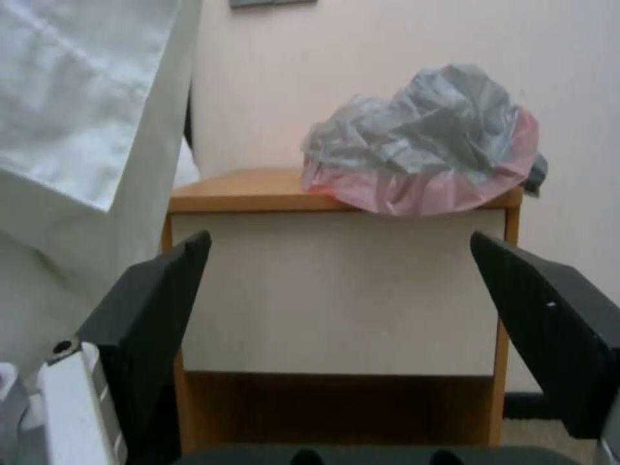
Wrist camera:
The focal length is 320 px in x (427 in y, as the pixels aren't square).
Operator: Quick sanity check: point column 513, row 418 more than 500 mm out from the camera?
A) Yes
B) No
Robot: A
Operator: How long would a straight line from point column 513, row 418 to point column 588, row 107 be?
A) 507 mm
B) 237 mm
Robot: A
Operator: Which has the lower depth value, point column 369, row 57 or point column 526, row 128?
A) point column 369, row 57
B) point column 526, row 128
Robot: B
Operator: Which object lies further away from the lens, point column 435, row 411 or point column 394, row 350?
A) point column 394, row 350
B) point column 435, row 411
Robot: B
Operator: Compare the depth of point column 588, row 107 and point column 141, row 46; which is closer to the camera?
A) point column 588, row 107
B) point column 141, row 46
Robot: B
